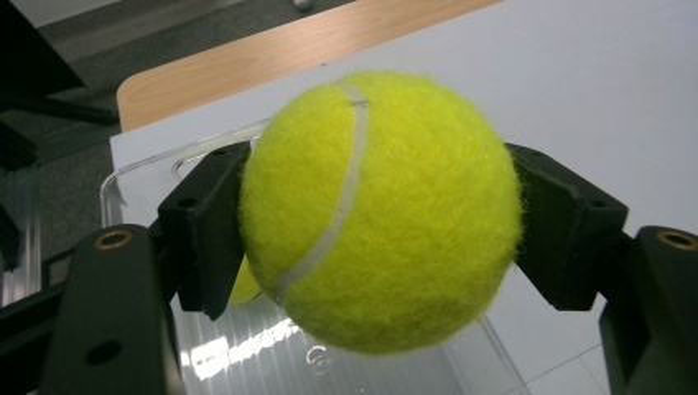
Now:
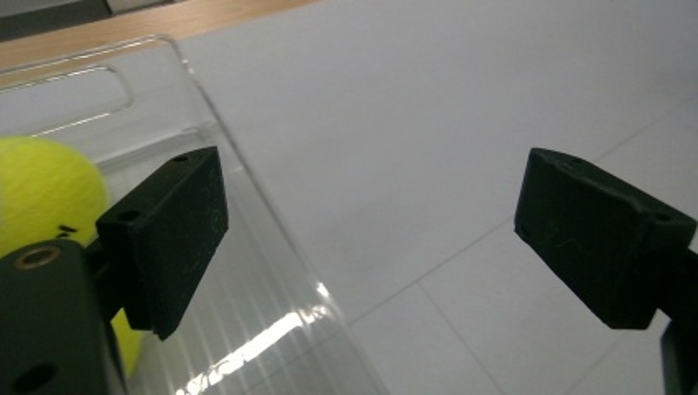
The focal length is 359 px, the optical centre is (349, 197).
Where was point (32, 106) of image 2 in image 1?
[210, 132]
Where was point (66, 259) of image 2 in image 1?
on the gripper
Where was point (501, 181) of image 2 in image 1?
hidden
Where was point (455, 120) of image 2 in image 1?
[623, 168]
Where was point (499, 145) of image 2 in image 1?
[678, 202]
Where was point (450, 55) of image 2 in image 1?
[618, 81]
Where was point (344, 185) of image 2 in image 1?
hidden
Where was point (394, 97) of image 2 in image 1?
[552, 136]
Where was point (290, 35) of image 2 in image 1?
[437, 55]
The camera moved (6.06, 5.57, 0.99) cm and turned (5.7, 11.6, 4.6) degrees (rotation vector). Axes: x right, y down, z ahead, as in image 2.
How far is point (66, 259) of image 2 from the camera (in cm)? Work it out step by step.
Same point in image 1: it moves with the camera, so can't triangulate
Depth by eye ≈ 6.3 cm
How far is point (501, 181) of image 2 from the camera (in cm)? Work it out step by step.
Same point in image 1: hidden, so can't triangulate
Depth by eye ≈ 26.5 cm
